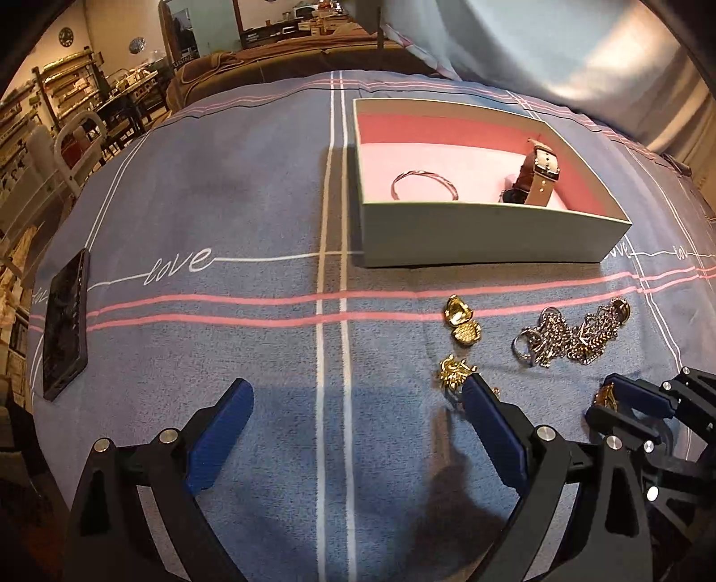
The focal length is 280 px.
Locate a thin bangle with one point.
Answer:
[423,183]

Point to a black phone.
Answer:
(65,322)

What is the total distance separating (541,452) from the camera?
2.28 inches

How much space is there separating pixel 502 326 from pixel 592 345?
0.070m

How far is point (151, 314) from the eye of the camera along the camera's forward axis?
14.4 cm

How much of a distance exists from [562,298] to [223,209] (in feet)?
0.850

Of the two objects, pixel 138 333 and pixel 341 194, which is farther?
pixel 341 194

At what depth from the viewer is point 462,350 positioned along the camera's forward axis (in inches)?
5.38

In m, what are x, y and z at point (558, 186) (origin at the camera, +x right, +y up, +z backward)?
(0.194, 0.112, -0.196)

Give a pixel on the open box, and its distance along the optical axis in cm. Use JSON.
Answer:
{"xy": [484, 232], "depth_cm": 13.5}

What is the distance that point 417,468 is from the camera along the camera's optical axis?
0.105 metres

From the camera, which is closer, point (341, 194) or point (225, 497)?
point (225, 497)

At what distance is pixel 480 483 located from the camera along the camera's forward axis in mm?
99

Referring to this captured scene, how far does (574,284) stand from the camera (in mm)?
152

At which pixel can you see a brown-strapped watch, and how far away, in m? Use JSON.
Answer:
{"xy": [537, 173], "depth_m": 0.139}

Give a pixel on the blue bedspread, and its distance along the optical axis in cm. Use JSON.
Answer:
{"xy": [201, 215], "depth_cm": 19.1}

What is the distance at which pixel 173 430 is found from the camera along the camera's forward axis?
0.218 feet

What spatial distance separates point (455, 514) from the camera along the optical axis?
9.1 cm

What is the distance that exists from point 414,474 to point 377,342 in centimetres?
6.9

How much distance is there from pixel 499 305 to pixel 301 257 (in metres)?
0.125

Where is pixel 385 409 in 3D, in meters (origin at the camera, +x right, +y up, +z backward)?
(0.013, -0.051, -0.122)

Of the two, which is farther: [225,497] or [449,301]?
[449,301]
